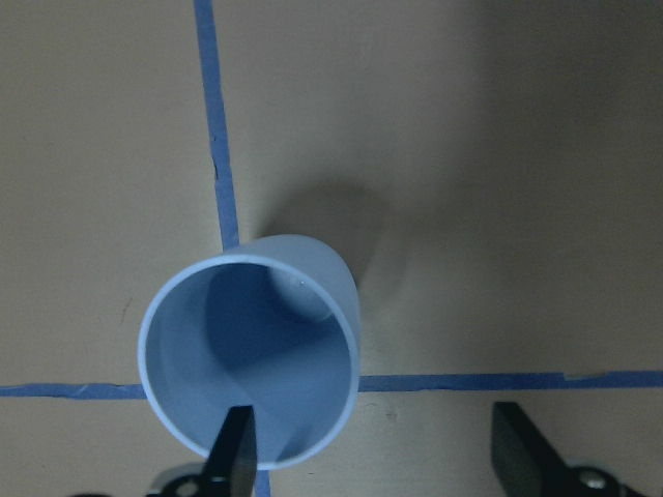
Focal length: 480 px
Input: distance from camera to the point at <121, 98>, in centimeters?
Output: About 26.3 cm.
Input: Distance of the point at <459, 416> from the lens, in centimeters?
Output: About 27.6 cm.
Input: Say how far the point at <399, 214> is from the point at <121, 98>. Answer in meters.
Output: About 0.165 m.
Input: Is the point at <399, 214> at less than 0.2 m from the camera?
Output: No.
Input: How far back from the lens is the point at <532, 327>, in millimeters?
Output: About 261 mm.
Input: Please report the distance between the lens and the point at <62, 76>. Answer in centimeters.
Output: About 26.5 cm.
